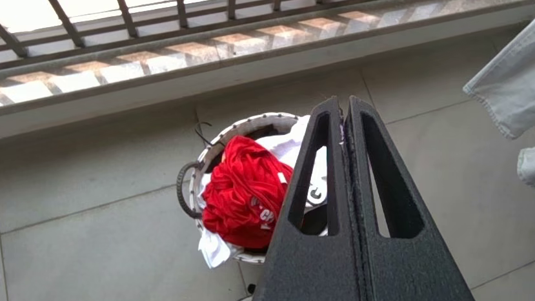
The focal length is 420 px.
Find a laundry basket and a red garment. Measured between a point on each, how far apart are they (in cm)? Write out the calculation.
Laundry basket: pixel (275, 121), depth ≈ 110.1 cm
Red garment: pixel (243, 193), depth ≈ 91.9 cm
Offset across the image ≈ 17.1 cm
Depth offset = 110.1 - 91.9 = 18.2 cm
Straight-line distance = sqrt(offset across the image^2 + depth offset^2) = sqrt(17.1^2 + 18.2^2) = 25.0 cm
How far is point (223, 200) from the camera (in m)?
0.919
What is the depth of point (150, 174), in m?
1.328
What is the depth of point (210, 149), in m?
1.043
